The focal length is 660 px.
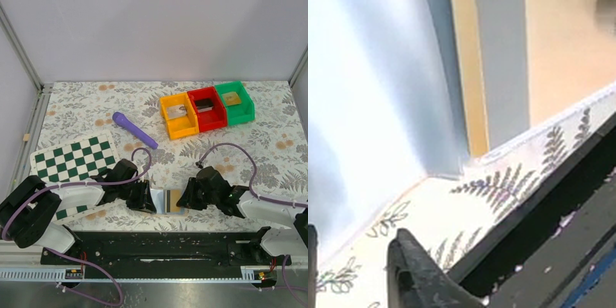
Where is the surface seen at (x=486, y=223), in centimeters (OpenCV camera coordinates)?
(0.7, 2.3, 22.0)

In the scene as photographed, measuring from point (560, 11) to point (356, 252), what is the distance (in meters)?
0.08

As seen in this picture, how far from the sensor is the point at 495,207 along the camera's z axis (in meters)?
0.22

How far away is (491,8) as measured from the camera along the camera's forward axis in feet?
0.48

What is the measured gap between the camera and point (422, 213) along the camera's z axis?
0.615 feet

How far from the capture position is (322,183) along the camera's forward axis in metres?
0.14

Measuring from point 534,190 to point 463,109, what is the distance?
9.4 cm

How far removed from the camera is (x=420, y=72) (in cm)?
14.0

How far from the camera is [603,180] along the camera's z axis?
11.17 inches

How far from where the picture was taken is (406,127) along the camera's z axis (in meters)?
0.15

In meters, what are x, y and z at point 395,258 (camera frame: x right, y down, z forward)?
(-0.013, 0.019, 0.123)

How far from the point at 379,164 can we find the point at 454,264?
0.276ft

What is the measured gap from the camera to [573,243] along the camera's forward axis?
0.949 feet

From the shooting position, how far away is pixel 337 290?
0.17m

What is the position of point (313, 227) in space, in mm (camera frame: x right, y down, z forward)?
(-32, 16, 137)
